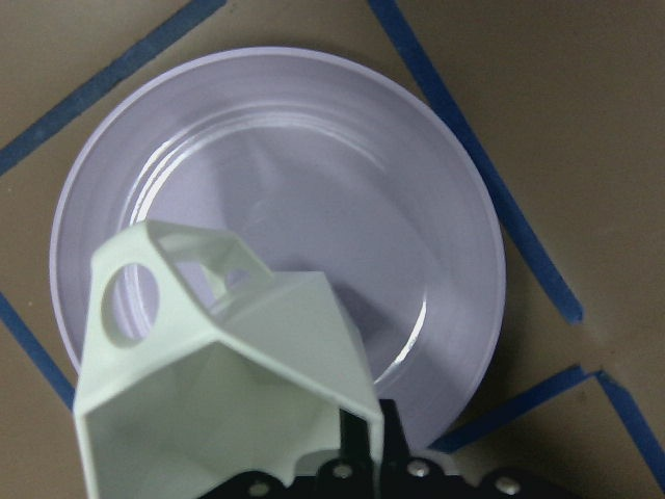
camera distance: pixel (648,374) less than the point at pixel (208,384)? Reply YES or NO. NO
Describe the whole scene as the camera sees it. A round, pale purple dish sits on a brown surface marked with strips of blue tape. A pale, angular hollow piece with round holes juts in from the lower left, partly covering the dish. Dark mechanical parts with screws show along the bottom edge.
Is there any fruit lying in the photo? No, there isn't.
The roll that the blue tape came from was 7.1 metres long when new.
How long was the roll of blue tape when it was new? The roll was 7.1 metres long when new.
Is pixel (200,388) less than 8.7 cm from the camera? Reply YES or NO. NO
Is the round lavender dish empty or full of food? Empty
